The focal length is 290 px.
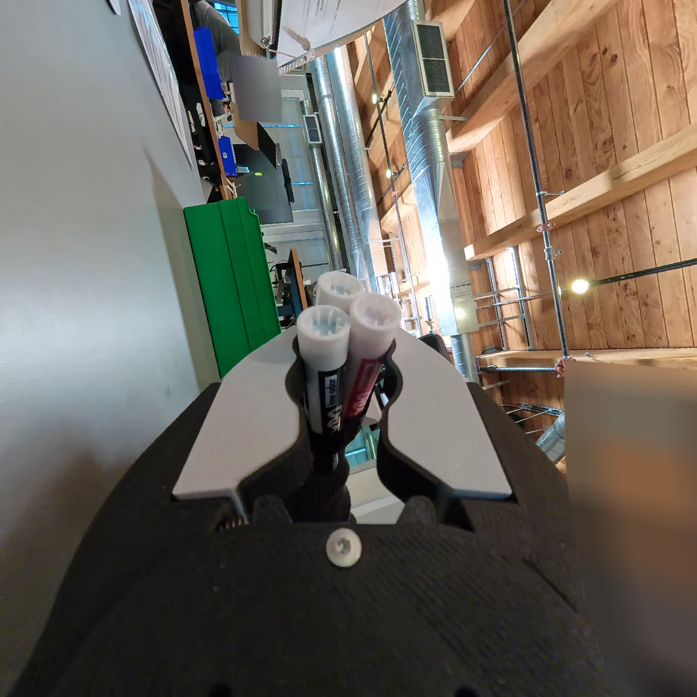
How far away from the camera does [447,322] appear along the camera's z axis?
3.096m

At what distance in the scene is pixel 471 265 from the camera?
361.2 centimetres

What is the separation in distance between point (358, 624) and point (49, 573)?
11.0 cm

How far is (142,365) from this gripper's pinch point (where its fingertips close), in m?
0.137

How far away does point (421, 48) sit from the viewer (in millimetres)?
2656

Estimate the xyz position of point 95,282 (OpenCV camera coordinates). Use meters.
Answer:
(-0.130, -0.034, 0.151)

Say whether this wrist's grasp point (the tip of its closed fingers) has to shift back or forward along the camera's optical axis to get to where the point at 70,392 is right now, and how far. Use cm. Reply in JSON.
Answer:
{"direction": "back", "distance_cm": 2.8}

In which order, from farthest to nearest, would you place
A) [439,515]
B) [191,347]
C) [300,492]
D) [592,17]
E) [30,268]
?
[592,17] > [191,347] > [300,492] > [30,268] > [439,515]

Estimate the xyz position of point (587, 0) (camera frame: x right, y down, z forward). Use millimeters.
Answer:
(1586, -2303, 1937)

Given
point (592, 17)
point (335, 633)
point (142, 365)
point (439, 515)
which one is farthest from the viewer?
point (592, 17)

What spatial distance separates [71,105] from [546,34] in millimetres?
3308

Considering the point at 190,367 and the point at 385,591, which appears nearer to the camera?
the point at 385,591

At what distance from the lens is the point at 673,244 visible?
1.945m

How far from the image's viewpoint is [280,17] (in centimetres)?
31.0

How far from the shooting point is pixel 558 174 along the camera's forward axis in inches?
100.89

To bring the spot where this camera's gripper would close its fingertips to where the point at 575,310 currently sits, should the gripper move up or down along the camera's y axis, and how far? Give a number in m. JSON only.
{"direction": "up", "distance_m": 0.335}

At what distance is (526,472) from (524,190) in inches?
145.20

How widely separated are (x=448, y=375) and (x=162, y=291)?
26.0 cm

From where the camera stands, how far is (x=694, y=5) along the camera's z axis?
167.5cm

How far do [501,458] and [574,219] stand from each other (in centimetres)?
322.9

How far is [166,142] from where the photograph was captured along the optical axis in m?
0.407

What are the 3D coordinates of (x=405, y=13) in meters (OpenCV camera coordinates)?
(0.536, -3.135, 2.740)

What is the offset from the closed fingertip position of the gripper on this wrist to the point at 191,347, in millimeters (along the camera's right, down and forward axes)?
(-167, 8, 170)

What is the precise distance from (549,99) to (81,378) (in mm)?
3732

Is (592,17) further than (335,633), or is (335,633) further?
(592,17)

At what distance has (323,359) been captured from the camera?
0.338ft
